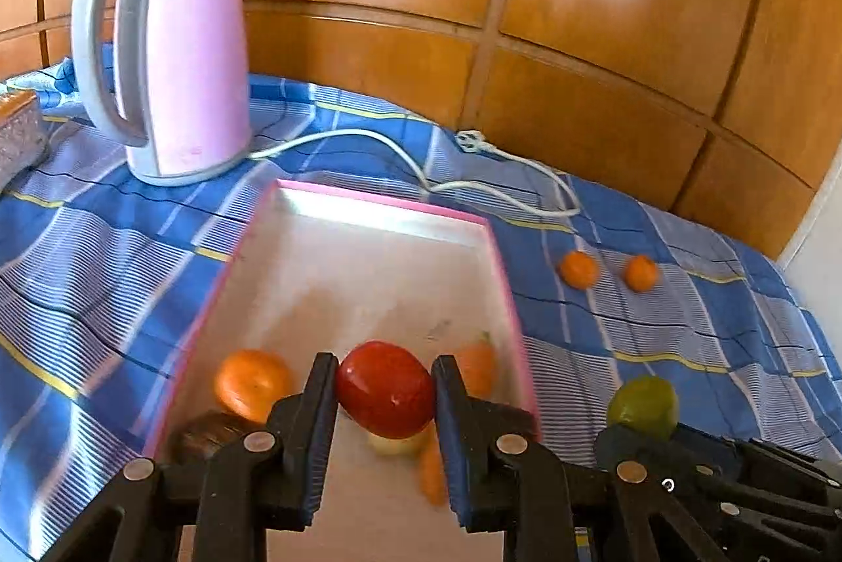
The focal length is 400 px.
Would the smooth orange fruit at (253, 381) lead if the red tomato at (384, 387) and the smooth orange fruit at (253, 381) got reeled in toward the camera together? no
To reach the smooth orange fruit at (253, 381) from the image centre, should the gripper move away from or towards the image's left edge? towards
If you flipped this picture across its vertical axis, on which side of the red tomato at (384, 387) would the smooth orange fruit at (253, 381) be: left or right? right
